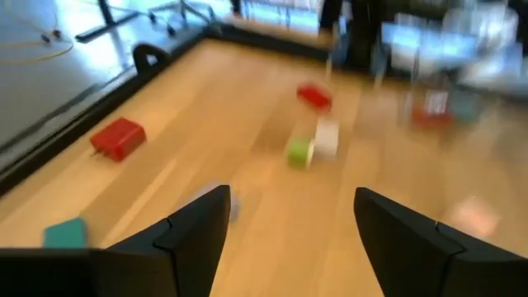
* **lateral correction for the red block seen at [118, 139]:** left 21.3 centimeters
* **gripper-frame up/down to the teal block seen at [64, 235]:** down 12.1 centimeters
* **the teal block seen at [64, 235] left-right offset:** left 22.1 centimeters
* **the teal block seen at [64, 235] depth:** 27.5 centimeters
* **end effector to the red block seen at [118, 139] axial:** 24.8 centimeters
